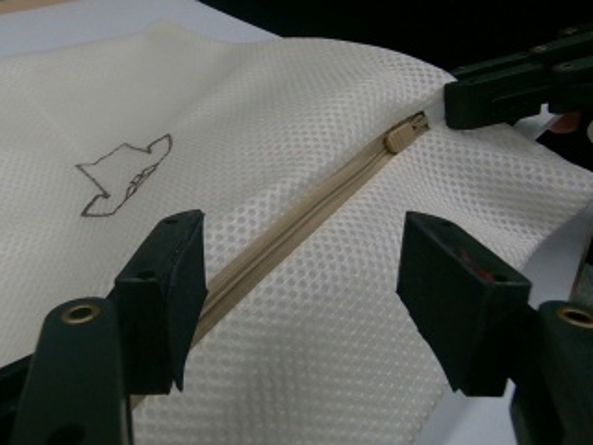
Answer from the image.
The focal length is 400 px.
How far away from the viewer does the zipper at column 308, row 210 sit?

0.165 meters

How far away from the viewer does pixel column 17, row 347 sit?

0.156 meters

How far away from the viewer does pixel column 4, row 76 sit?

0.282 meters

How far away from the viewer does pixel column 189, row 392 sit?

0.128 meters

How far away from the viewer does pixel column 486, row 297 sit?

0.071 meters

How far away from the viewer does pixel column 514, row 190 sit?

0.199 meters

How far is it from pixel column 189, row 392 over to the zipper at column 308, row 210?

0.081 meters

